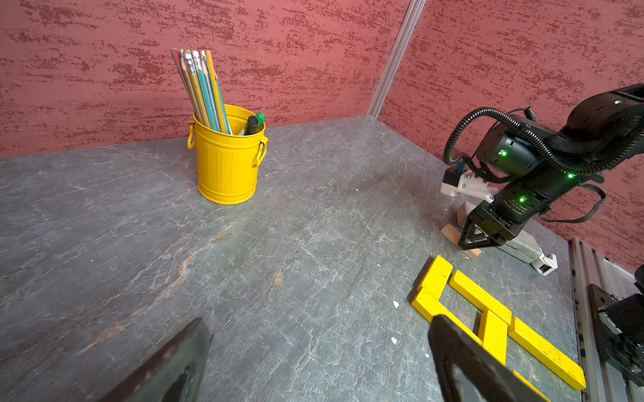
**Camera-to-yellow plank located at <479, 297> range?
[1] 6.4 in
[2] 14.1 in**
2

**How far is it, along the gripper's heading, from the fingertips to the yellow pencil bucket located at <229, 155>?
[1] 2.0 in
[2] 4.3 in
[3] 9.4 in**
3

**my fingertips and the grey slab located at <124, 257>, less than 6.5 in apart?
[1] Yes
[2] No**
2

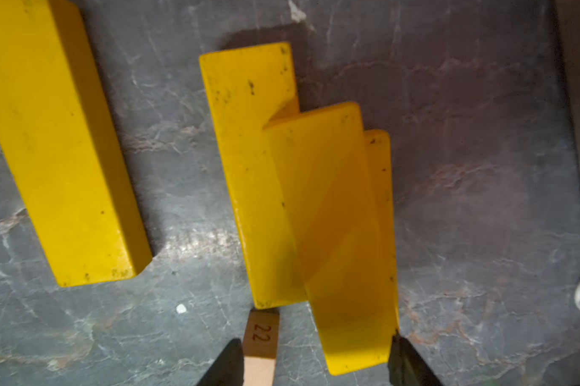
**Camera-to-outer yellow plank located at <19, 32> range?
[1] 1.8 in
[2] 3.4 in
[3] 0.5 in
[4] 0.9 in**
2

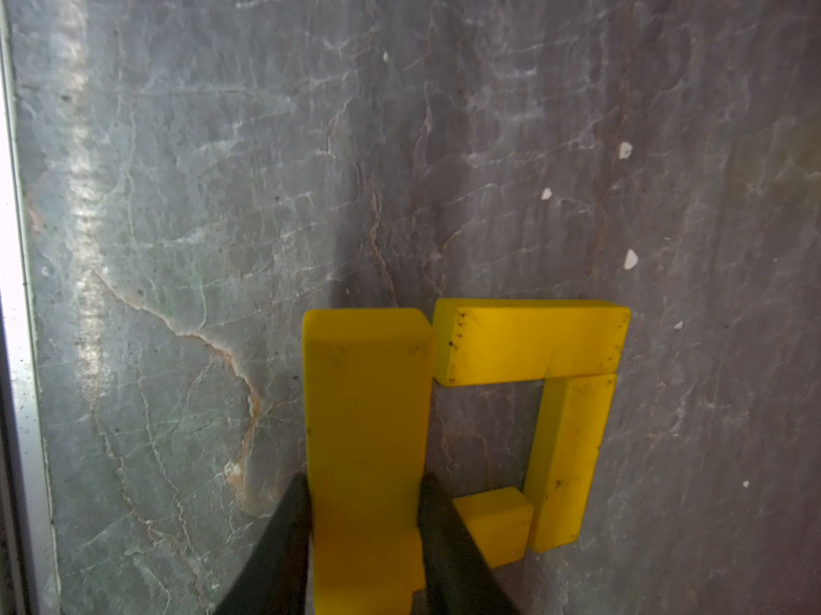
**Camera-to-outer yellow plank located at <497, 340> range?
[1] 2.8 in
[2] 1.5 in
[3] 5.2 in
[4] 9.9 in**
3

